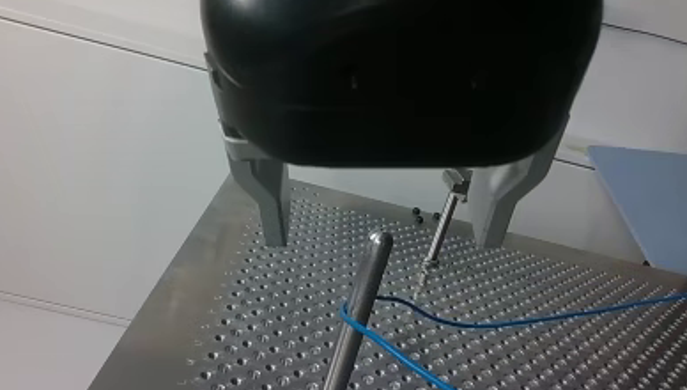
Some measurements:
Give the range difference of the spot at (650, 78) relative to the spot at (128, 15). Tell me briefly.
It's 20.6 centimetres farther away.
